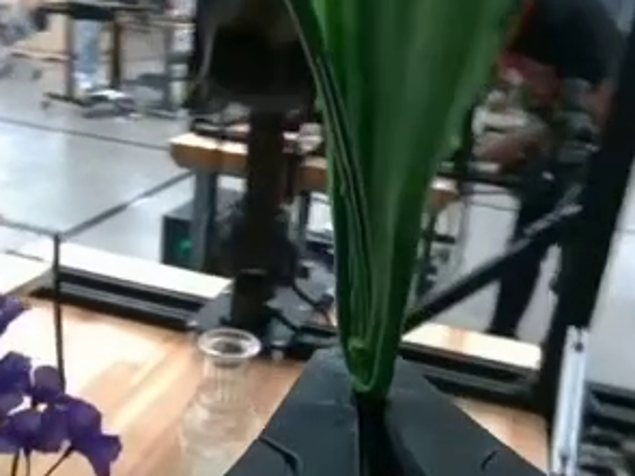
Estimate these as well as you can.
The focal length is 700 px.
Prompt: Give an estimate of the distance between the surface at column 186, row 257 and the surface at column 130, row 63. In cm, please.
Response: ~325.1 centimeters

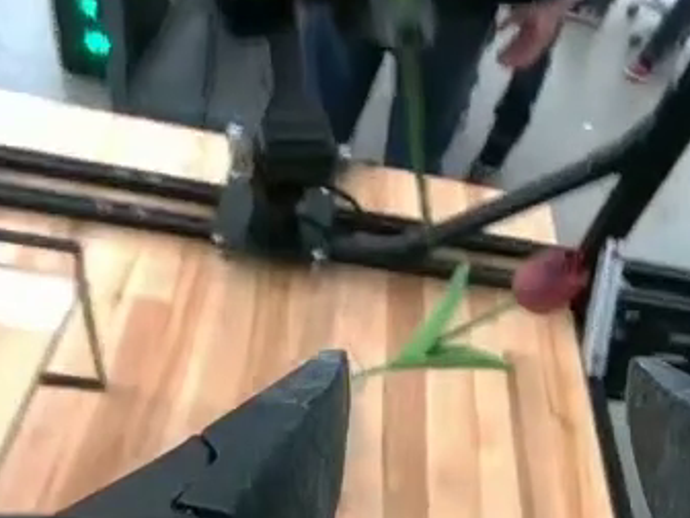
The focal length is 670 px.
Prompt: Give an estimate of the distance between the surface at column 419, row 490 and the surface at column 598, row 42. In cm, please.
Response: ~314.2 centimeters

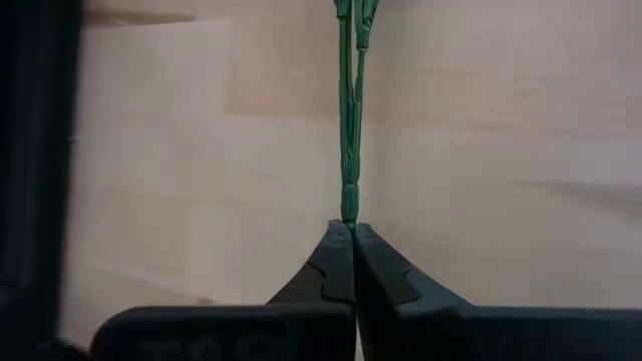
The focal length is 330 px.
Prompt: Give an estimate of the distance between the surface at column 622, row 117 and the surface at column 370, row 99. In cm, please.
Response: ~7.6 centimeters

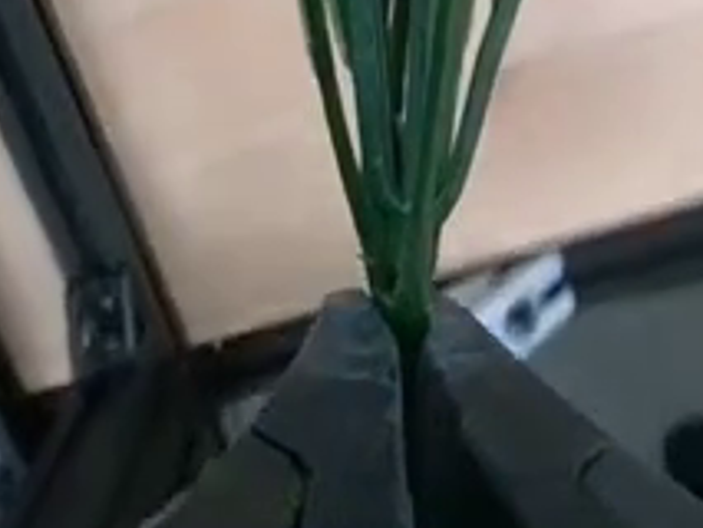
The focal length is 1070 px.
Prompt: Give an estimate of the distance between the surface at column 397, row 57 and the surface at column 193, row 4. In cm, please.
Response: ~18.5 centimeters

